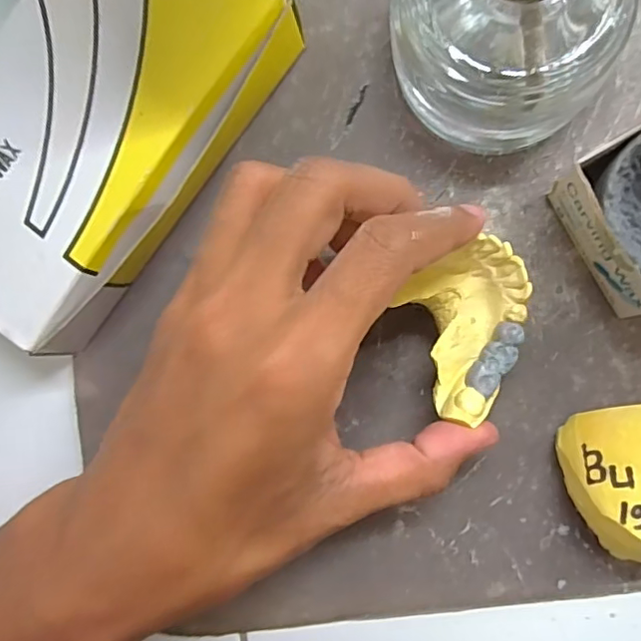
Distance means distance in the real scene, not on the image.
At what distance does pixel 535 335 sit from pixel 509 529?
7.4cm

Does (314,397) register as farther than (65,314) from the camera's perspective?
No

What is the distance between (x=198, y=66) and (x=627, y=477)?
19.3 centimetres

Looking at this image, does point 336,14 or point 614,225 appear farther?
point 336,14

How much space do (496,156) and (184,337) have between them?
0.137 metres

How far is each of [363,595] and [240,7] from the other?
213 millimetres

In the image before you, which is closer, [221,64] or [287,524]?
[287,524]

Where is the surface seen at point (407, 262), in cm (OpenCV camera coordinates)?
(2.3, -1.4, 14.1)

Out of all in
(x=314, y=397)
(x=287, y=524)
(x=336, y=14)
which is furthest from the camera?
(x=336, y=14)

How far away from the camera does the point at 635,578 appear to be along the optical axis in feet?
0.626

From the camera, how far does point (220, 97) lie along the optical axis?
194 mm

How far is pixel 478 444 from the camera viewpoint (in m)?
0.171

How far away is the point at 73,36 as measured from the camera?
8.04 inches

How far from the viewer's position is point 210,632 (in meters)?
0.215

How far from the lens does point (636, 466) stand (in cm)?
16.6

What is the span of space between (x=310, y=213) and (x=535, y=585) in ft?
0.527

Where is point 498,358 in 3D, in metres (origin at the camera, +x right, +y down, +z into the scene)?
(0.058, 0.013, 0.176)

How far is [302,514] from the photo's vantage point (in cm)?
15.7

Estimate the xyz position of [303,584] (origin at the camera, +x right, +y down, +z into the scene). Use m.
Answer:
(-0.006, 0.105, 0.211)

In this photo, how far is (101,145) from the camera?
7.86 inches

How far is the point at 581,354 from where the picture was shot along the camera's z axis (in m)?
0.199

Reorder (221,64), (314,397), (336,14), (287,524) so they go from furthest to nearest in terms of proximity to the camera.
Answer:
(336,14)
(221,64)
(287,524)
(314,397)

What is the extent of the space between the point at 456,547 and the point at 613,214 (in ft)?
0.429
